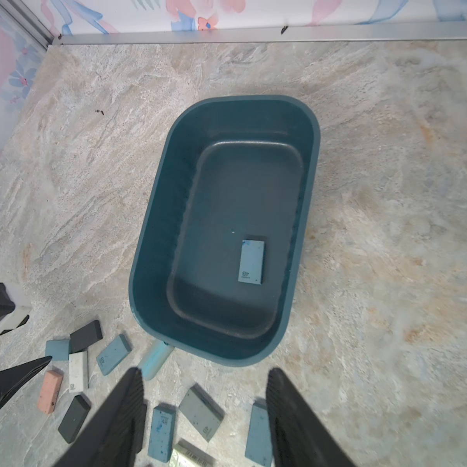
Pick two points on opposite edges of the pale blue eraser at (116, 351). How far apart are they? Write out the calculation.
Actual size ≈ 4.9 cm
Opposite edges: (99, 368), (127, 341)
Size in the image = sqrt((127 - 99)^2 + (368 - 341)^2) = 39 px
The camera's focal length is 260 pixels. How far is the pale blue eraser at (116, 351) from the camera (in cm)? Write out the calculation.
Distance = focal length * actual size / size in the image = 260 * 4.9 / 39 = 32.7 cm
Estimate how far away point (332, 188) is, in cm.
28.6
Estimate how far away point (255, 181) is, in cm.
31.4
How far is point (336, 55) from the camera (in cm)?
31.9
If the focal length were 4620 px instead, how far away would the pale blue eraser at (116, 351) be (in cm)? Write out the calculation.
Distance = focal length * actual size / size in the image = 4620 * 4.9 / 39 = 580.5 cm
